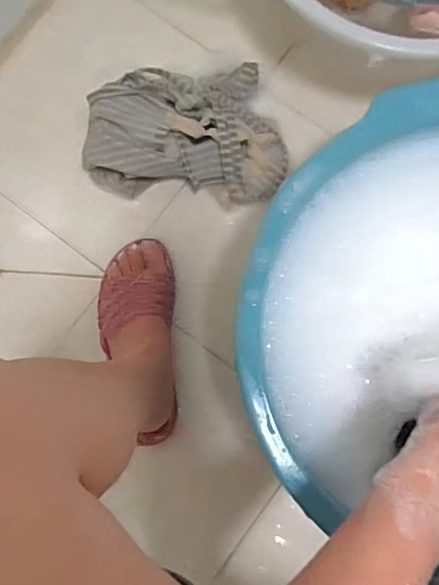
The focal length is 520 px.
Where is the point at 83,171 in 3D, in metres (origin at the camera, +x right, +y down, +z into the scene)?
(-0.160, -0.141, 0.609)

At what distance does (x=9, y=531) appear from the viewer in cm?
21.0

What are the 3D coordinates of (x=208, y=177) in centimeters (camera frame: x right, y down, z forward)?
(-1.3, -12.9, 58.4)

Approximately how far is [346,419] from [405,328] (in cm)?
9.8

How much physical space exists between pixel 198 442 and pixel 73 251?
10.52 inches

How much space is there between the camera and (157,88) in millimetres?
561

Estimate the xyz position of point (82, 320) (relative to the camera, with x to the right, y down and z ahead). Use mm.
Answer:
(-157, 32, 590)

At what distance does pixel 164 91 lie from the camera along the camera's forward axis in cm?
56.1

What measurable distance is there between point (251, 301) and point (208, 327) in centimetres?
20.0

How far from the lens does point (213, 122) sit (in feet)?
1.874

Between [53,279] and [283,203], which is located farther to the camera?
[53,279]

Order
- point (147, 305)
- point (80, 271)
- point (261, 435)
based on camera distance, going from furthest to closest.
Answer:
point (80, 271)
point (147, 305)
point (261, 435)

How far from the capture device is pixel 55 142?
2.007ft

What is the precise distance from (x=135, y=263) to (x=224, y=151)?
15.9 cm

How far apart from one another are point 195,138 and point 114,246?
154mm

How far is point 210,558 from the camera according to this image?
570 mm

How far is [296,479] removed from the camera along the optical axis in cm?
38.9

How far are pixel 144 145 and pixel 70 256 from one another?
160mm

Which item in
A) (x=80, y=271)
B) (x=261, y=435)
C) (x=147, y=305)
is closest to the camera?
(x=261, y=435)

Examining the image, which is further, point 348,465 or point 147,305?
point 147,305

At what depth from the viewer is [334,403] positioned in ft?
1.402

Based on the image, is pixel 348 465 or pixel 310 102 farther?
pixel 310 102

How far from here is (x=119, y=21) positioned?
2.120ft
